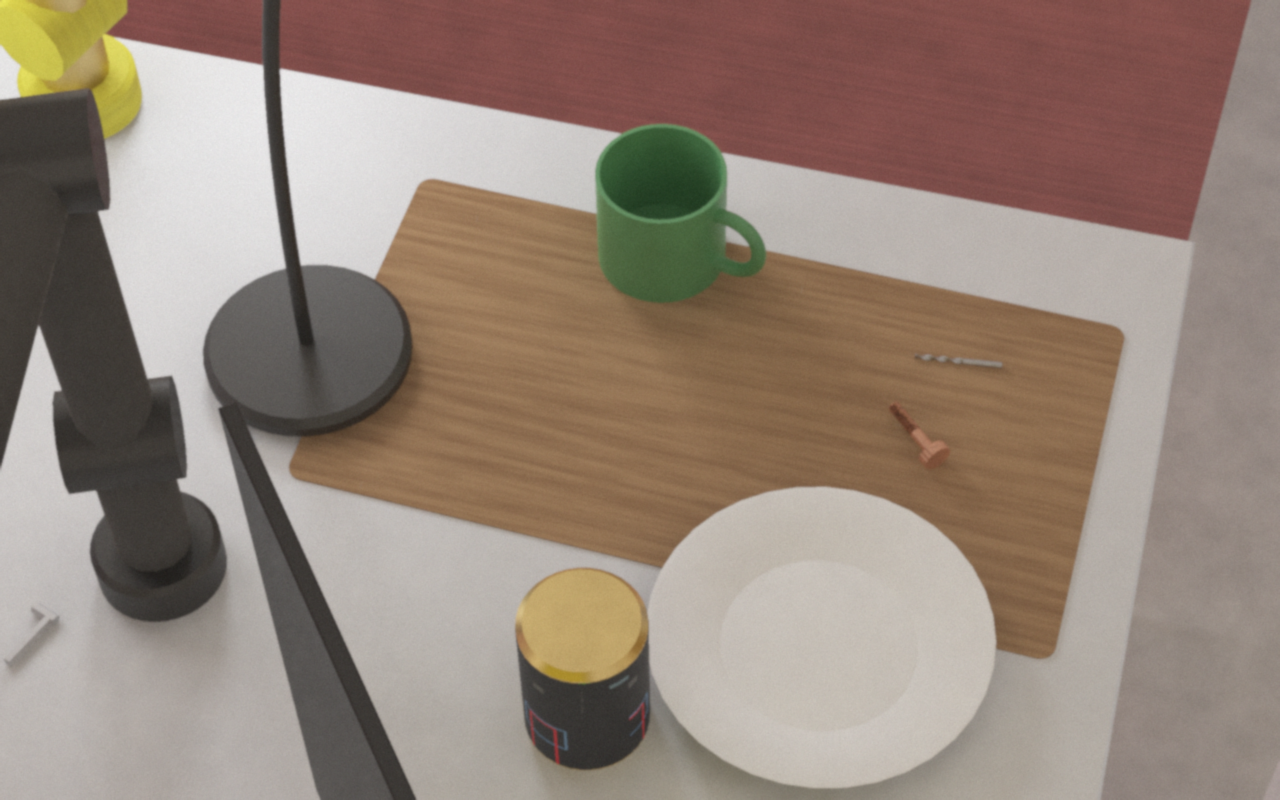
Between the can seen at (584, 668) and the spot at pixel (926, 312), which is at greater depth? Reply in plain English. Between the spot at pixel (926, 312) and the can seen at (584, 668), the one that lies farther from the camera is the spot at pixel (926, 312).
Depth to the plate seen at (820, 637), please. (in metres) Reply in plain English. The estimated depth of the plate seen at (820, 637) from the camera is 1.45 m.
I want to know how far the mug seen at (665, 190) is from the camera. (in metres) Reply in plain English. The distance between the lens and the mug seen at (665, 190) is 1.64 m.
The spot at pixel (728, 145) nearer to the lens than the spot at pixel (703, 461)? No
